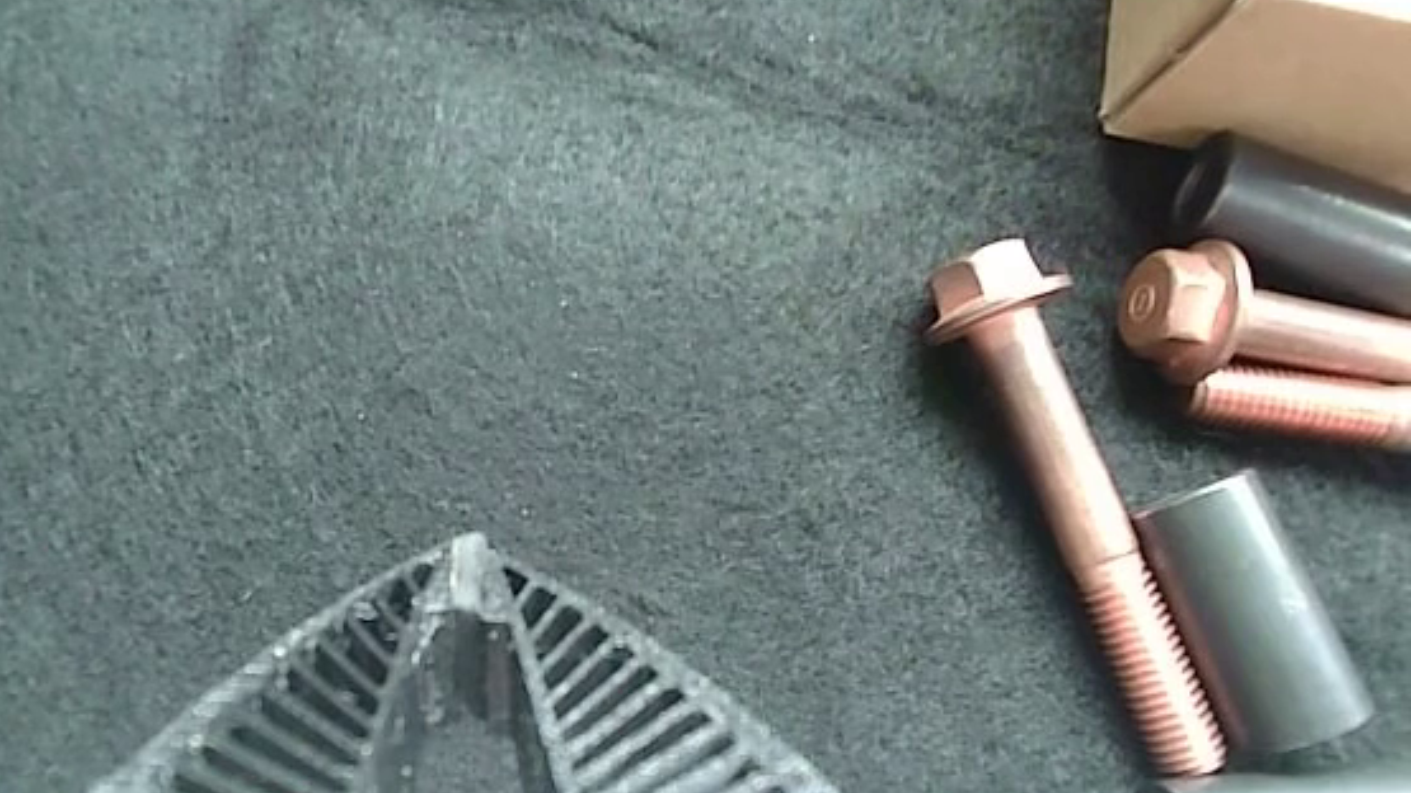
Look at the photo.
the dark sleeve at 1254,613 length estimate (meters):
0.035
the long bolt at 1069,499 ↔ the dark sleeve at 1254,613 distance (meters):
0.026
